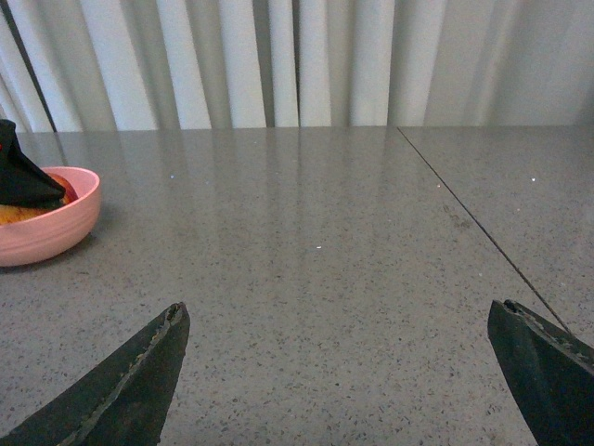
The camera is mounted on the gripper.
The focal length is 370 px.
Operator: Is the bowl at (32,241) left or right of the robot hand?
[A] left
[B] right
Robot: A
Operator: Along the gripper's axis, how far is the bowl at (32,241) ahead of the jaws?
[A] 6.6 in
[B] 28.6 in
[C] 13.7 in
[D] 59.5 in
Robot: A
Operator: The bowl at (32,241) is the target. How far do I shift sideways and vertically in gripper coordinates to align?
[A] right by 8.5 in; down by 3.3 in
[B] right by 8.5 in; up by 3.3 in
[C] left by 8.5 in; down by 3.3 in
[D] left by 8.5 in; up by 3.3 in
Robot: C
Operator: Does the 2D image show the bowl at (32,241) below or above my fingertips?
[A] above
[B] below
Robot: A
